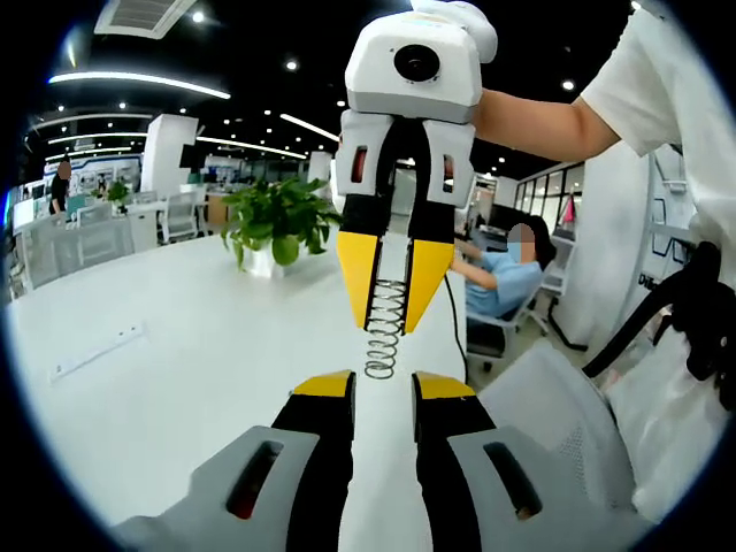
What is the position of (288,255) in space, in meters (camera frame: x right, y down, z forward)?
(-0.233, -0.034, 0.605)

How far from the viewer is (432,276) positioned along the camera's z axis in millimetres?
116

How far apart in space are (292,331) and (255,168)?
642.1cm

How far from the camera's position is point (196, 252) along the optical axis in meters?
0.755

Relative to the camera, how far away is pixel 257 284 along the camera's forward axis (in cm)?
61.3

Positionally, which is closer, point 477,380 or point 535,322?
point 477,380

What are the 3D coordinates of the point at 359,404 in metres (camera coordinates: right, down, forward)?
(-0.026, 0.193, 0.308)

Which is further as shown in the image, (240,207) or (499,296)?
(499,296)

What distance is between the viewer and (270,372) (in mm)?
331

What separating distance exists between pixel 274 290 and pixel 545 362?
0.607m

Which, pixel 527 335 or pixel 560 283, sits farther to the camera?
pixel 527 335

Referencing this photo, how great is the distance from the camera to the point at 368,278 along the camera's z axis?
11.7 centimetres

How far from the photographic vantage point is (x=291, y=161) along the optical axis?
217.97 inches

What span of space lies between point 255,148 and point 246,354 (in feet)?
21.636

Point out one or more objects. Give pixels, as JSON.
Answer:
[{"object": "spring", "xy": [386, 328]}, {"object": "ceiling lights", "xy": [138, 77]}]

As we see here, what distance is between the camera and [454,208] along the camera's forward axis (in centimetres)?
12.1

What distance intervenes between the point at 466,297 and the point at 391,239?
0.607 m

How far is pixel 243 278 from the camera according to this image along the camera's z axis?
63.1 centimetres
